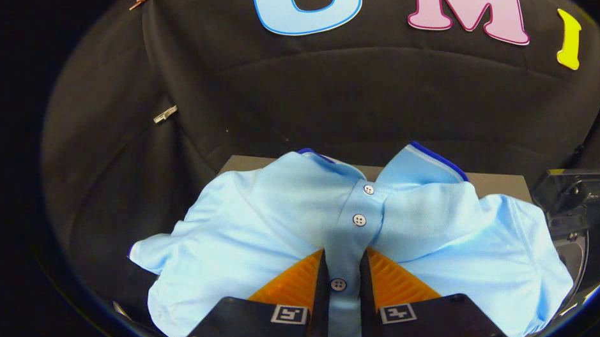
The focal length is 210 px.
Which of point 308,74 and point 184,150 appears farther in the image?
point 184,150

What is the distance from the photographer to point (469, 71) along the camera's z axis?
36.5 cm

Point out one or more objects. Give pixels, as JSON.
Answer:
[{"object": "light blue polo shirt", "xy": [444, 228]}, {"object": "small clip", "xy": [165, 113]}]

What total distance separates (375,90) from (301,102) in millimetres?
232

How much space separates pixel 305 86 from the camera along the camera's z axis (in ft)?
1.92

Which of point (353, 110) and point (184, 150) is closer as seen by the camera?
point (353, 110)

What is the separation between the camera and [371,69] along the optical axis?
0.48m

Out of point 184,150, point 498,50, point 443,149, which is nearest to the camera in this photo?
point 498,50

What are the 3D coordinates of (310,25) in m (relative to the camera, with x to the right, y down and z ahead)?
(-0.001, -0.421, 0.422)

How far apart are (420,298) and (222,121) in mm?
864

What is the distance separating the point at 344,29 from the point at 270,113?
1.322 ft

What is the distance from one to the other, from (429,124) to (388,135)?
0.481 ft

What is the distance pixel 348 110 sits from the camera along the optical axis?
0.61 meters

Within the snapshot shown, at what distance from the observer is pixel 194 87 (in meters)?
0.66

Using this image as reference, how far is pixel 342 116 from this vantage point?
63.6 centimetres

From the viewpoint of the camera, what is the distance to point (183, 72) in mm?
608

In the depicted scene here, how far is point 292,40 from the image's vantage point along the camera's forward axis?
0.47m

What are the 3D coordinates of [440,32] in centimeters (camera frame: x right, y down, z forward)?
(32.0, -39.7, 32.2)
